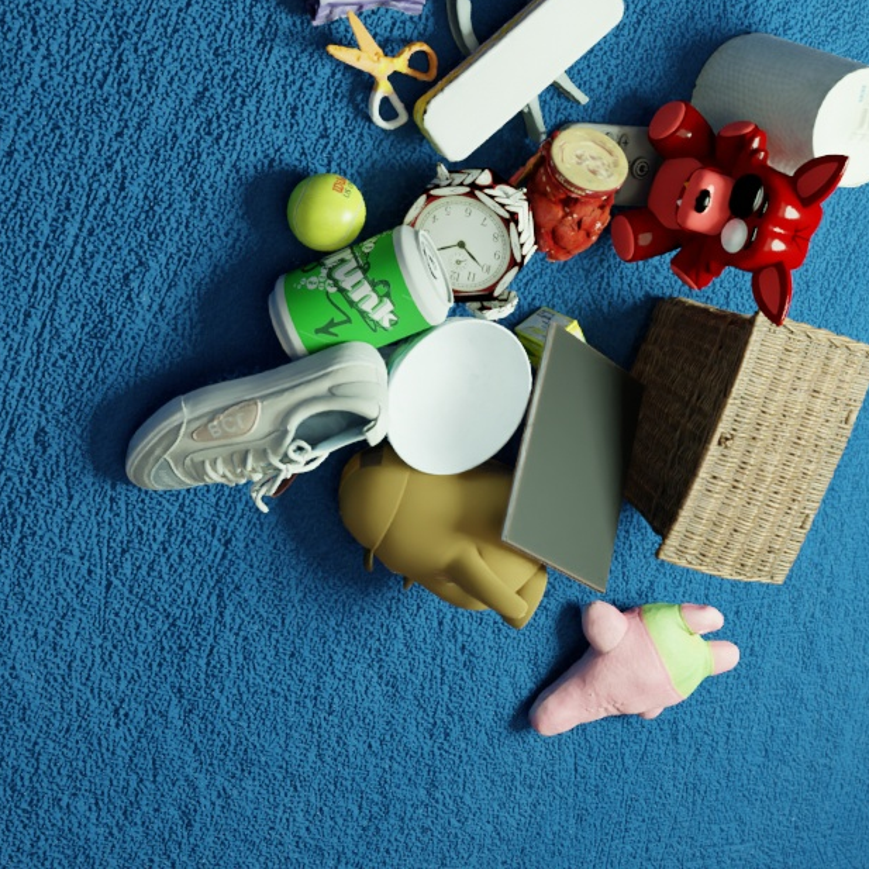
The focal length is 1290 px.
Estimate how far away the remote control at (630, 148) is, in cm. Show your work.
Opposite edges: (586, 122), (643, 205)
True size parallel to the image plane ≈ 9.5 cm
Apparent size = sqrt((643 - 586)^2 + (205 - 122)^2) = 101 px
Depth = focal length * true size / apparent size = 1290 * 9.5 / 101 = 121.3 cm
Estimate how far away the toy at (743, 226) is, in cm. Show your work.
Opposite edges: (651, 119), (833, 191)
True size parallel to the image plane ≈ 17.5 cm
Apparent size = sqrt((833 - 651)^2 + (191 - 119)^2) = 196 px
Depth = focal length * true size / apparent size = 1290 * 17.5 / 196 = 115.2 cm
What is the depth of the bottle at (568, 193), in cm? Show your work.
Opposite edges: (624, 153), (536, 245)
True size parallel to the image plane ≈ 11.3 cm
Apparent size = sqrt((624 - 536)^2 + (245 - 153)^2) = 127 px
Depth = focal length * true size / apparent size = 1290 * 11.3 / 127 = 114.8 cm
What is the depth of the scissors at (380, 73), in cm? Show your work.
Opposite edges: (346, 16), (437, 75)
True size parallel to the image plane ≈ 9.0 cm
Apparent size = sqrt((437 - 346)^2 + (75 - 16)^2) = 108 px
Depth = focal length * true size / apparent size = 1290 * 9.0 / 108 = 107.5 cm
